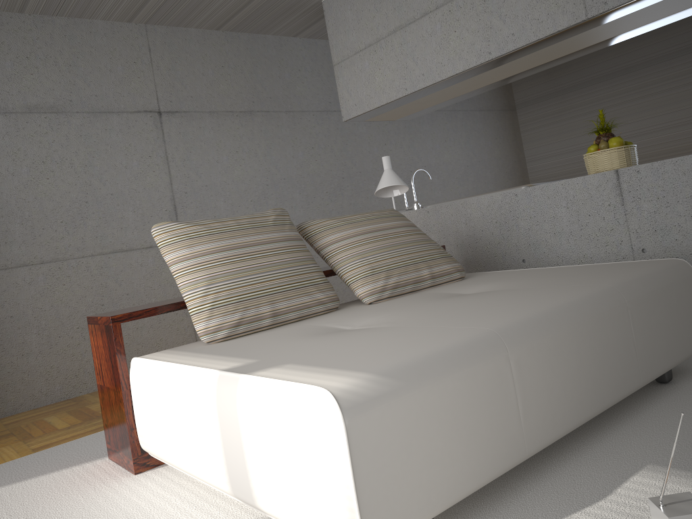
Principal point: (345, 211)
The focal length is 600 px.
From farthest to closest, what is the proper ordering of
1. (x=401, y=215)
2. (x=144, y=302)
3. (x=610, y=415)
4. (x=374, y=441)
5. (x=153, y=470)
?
(x=144, y=302)
(x=401, y=215)
(x=153, y=470)
(x=610, y=415)
(x=374, y=441)

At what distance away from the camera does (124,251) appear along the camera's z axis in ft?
16.8

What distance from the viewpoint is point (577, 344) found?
2122mm

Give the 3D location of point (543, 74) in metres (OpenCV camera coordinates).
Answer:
(2.82, -1.95, 8.51)

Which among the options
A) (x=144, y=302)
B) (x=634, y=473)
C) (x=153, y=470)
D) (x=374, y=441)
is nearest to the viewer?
(x=374, y=441)

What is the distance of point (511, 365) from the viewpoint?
189cm

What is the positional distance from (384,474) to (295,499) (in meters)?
0.29

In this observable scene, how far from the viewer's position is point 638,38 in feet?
24.4

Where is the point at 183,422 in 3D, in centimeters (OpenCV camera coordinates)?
(-60, 78, 222)

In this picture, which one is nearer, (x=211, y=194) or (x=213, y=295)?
(x=213, y=295)

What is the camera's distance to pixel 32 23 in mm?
4935

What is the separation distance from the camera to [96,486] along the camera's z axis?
262cm

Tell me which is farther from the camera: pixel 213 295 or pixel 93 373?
pixel 93 373

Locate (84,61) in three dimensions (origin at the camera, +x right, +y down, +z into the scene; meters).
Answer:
(-2.25, -1.30, 5.15)

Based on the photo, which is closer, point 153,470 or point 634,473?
point 634,473

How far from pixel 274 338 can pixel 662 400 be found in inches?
64.3

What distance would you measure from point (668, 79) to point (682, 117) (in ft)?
1.61

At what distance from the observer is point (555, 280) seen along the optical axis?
2.80 m

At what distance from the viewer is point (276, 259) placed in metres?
2.99

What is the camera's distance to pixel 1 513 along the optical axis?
249 centimetres

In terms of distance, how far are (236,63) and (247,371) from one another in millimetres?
4692

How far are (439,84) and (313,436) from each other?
370 centimetres

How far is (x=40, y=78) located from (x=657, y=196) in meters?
4.67
